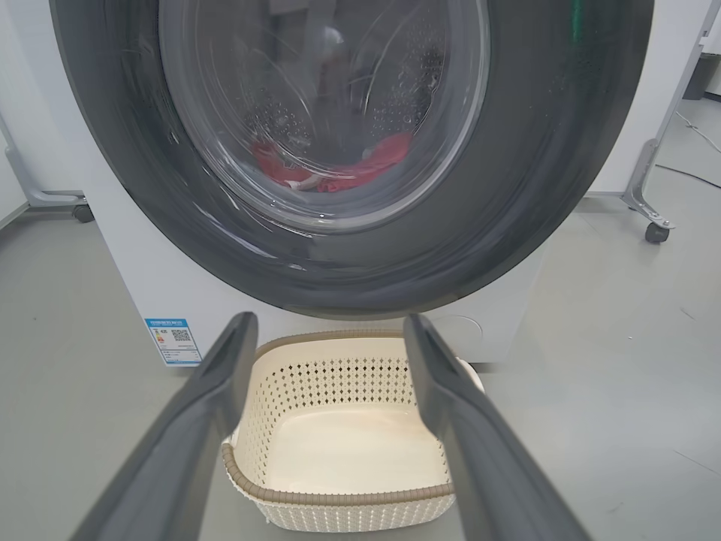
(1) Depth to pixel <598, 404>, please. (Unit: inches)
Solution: 23.7 inches
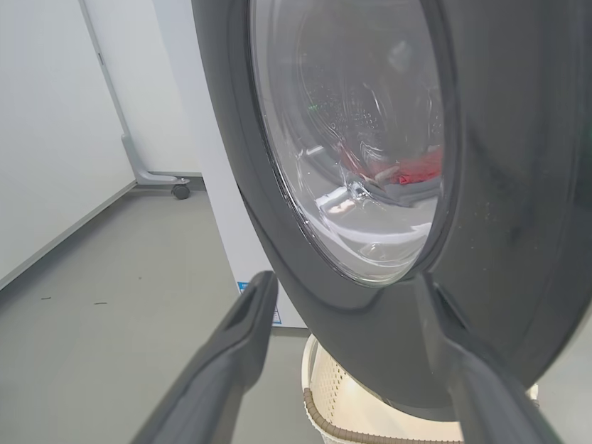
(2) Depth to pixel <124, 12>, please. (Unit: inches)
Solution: 43.4 inches
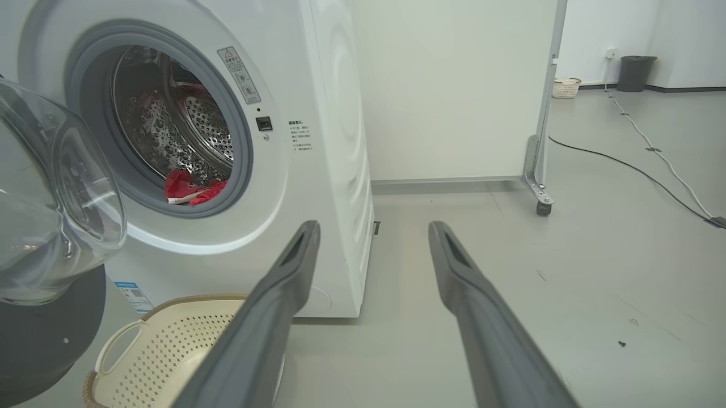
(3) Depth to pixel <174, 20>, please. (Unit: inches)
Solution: 14.5 inches
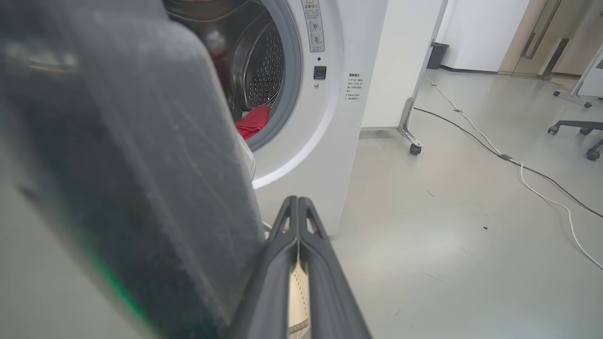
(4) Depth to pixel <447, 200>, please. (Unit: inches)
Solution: 34.6 inches
